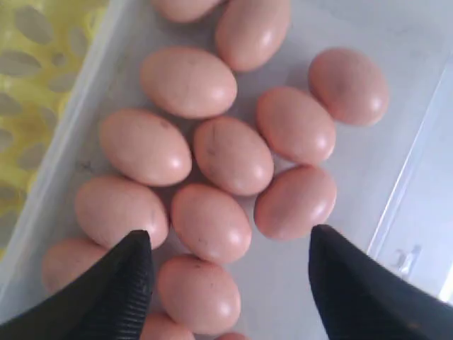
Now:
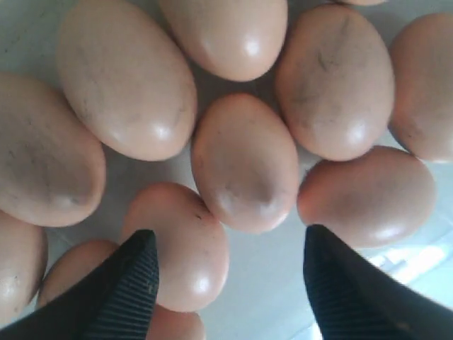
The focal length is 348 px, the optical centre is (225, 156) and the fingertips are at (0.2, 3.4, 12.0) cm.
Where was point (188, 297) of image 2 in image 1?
[217, 320]
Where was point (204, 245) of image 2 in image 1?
[209, 281]
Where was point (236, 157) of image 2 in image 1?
[195, 221]
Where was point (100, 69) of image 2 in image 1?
[101, 218]
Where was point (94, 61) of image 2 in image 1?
[97, 215]
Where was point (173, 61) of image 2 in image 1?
[136, 191]
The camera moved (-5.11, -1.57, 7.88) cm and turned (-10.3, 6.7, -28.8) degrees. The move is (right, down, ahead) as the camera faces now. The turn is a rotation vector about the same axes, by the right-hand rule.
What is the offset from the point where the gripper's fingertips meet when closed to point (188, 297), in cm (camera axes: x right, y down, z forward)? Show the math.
In image 1: (217, 320)
Lens distortion: small
Corrected for the turn = (217, 320) rotated by (10.3, -6.7, 28.8) degrees = (119, 221)
Disparity in y = 221 - 297 = -76 px
Pixels from centre = 221 - 156 = 65 px
Depth = (focal length * move down - pixels from centre * move ahead) / disparity = (348 * (-1.57) - 65 * 7.88) / (-76) = (-546.36 - 512.2) / (-76) = -1058.56 / (-76) = 13.9 cm
Right of the camera = (x - centre x) * depth / focal length = (188 - 225) * 13.9 / 348 = -1.5 cm
Down from the camera = (y - centre y) * depth / focal length = (297 - 156) * 13.9 / 348 = 5.6 cm
From the fingertips = (right, down, depth) - fingertips = (-1.5, 5.6, 13.9) - (0.2, 3.4, 12.0) = (-1.7, 2.2, 1.9) cm
Would the fingertips close on that exact spot? no
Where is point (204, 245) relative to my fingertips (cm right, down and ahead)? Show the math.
In image 1: (209, 281)
Lens distortion: small
Corrected for the turn = (209, 281) rotated by (10.3, -6.7, 28.8) degrees = (129, 186)
Disparity in x = 129 - 204 = -75 px
Pixels from centre = 129 - 225 = -96 px
Depth = (focal length * move right - pixels from centre * move ahead) / disparity = (348 * (-5.11) - (-96) * 7.88) / (-75) = (-1778.28 - (-756.48)) / (-75) = -1021.8 / (-75) = 13.6 cm
Right of the camera = (x - centre x) * depth / focal length = (204 - 225) * 13.6 / 348 = -0.8 cm
Down from the camera = (y - centre y) * depth / focal length = (245 - 156) * 13.6 / 348 = 3.5 cm
From the fingertips = (right, down, depth) - fingertips = (-0.8, 3.5, 13.6) - (0.2, 3.4, 12.0) = (-1.0, 0.1, 1.6) cm
Would the fingertips close on that exact spot? maybe
